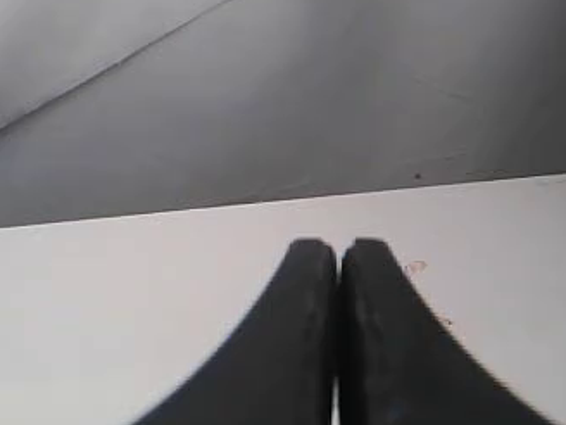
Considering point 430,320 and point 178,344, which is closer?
point 430,320

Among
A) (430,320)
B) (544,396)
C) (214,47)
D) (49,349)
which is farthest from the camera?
(214,47)

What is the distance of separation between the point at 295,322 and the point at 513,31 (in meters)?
0.661

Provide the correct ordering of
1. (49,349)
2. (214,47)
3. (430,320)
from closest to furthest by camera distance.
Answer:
(430,320) → (49,349) → (214,47)

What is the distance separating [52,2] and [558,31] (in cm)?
41.8

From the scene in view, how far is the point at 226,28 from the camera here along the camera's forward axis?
0.690 meters

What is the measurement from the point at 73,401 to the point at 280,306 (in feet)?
1.424

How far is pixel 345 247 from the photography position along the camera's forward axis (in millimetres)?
624

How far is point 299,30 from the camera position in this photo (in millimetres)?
694

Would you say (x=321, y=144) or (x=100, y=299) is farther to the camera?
(x=321, y=144)

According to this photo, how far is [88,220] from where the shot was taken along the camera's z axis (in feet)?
2.354

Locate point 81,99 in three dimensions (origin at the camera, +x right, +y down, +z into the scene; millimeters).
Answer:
(-167, -94, 712)

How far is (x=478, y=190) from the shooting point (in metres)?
0.679

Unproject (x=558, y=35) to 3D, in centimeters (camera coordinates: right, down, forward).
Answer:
(23.6, -15.0, 70.7)

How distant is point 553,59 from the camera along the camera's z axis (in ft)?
2.353

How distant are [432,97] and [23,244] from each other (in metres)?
0.357

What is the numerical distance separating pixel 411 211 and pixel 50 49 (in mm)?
316

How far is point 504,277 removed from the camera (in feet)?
1.847

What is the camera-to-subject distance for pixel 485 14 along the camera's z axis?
69.6 centimetres

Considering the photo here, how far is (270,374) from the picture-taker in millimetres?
83

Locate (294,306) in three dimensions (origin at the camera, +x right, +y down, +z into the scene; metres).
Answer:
(0.001, 0.010, 0.097)

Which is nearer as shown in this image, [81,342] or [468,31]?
[81,342]

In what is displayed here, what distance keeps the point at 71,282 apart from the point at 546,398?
13.23 inches
